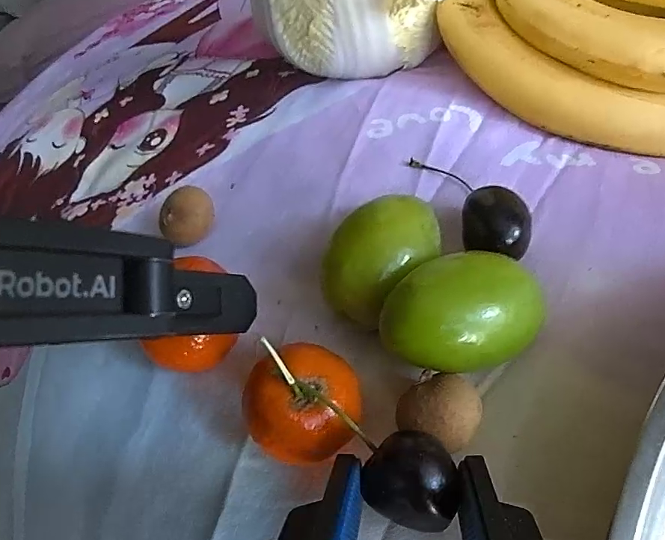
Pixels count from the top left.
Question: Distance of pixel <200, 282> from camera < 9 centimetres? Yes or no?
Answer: no

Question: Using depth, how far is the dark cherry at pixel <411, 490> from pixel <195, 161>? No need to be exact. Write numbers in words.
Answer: twenty-one centimetres

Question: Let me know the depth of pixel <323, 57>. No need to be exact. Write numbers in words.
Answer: twenty-four centimetres

